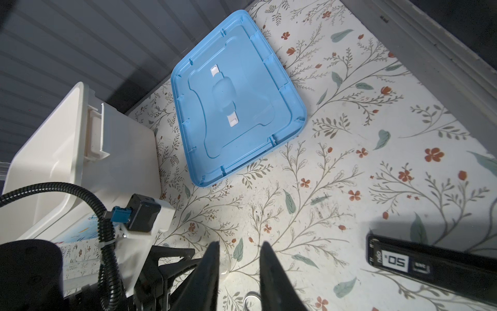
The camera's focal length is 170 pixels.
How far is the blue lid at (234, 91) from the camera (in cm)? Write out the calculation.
True span ≈ 25.1 cm
Edge pixels: (179, 124), (281, 64)
Apparent span = √((281 − 179)² + (124 − 64)²) = 118 px
Depth = focal length × true span / apparent span = 170 × 25.1 / 118 = 36.2 cm
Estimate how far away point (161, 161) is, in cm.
42.5
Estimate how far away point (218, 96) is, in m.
0.380
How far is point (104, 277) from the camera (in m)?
0.168
